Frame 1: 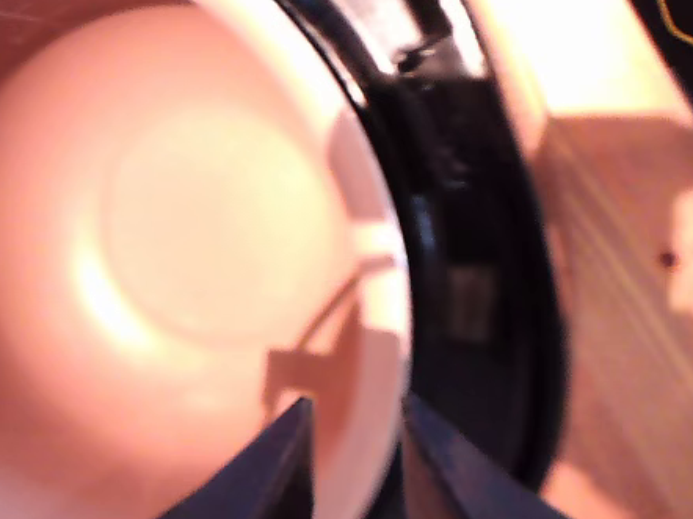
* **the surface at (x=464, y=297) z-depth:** 15.4 centimetres.
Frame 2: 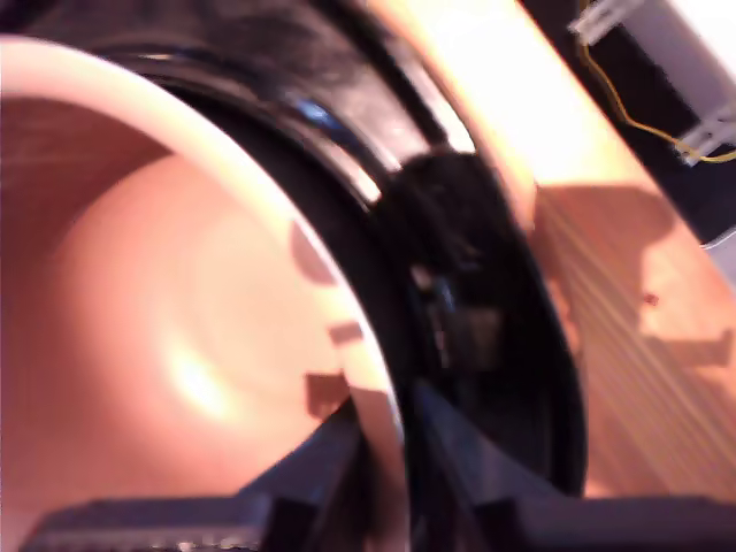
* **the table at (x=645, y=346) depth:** 26.9 centimetres.
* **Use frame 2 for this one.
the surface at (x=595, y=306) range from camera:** 27.1 centimetres.
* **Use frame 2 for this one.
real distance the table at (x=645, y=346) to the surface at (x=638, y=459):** 6.3 centimetres.
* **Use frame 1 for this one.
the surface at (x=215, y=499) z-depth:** 9.3 centimetres.
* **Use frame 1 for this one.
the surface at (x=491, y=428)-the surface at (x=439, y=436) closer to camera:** The surface at (x=439, y=436).
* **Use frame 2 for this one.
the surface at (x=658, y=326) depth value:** 26.6 centimetres.
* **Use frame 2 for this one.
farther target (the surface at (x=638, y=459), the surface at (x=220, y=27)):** The surface at (x=638, y=459).
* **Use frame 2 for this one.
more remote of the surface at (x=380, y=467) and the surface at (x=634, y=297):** The surface at (x=634, y=297).
